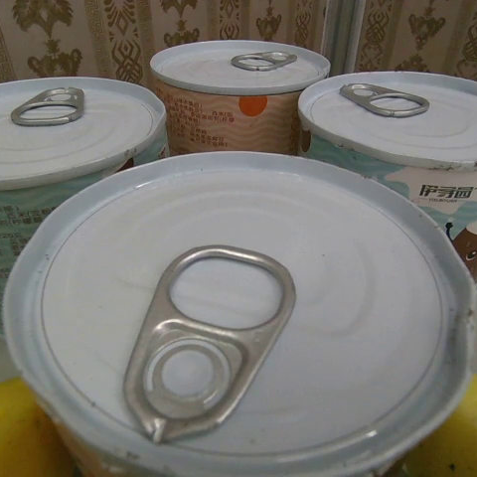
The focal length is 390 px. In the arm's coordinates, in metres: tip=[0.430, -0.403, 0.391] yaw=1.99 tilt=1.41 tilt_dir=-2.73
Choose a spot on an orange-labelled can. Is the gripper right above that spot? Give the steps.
Orange-labelled can: pixel (238, 84)
Going straight down, the gripper lands at: (238, 380)
Gap right in the picture ≈ 0.002 m
Gap up in the picture ≈ 0.092 m
Picture right, in the arm's axes = (cos(yaw), sin(yaw)) = (cos(1.99), sin(1.99)) = (-0.407, 0.913)
Picture up, in the arm's axes = (-sin(yaw), cos(yaw)) = (-0.913, -0.407)
Move = gap right * picture right + gap up * picture up = 0.002 * (-0.407, 0.913) + 0.092 * (-0.913, -0.407) = (-0.085, -0.036) m
Target = tip + move = (0.430, -0.403) + (-0.085, -0.036) = (0.345, -0.439) m
Distance to move = sqrt((-0.085)^2 + (-0.036)^2) = 0.092 m
Lined up (within 0.02 m)? 0.092 >= 0.02, so no
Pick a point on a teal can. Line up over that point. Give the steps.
Teal can: pixel (29, 149)
Going straight down, the gripper lands at: (238, 380)
Gap right in the picture ≈ -0.053 m
Gap up in the picture ≈ 0.038 m
Picture right, in the arm's axes = (cos(yaw), sin(yaw)) = (cos(1.99), sin(1.99)) = (-0.407, 0.913)
Picture up, in the arm's axes = (-sin(yaw), cos(yaw)) = (-0.913, -0.407)
Move = gap right * picture right + gap up * picture up = -0.053 * (-0.407, 0.913) + 0.038 * (-0.913, -0.407) = (-0.013, -0.064) m
Target = tip + move = (0.430, -0.403) + (-0.013, -0.064) = (0.417, -0.467) m
Distance to move = sqrt((-0.013)^2 + (-0.064)^2) = 0.065 m
Already lined up (within 0.02 m)? 0.065 >= 0.02, so no
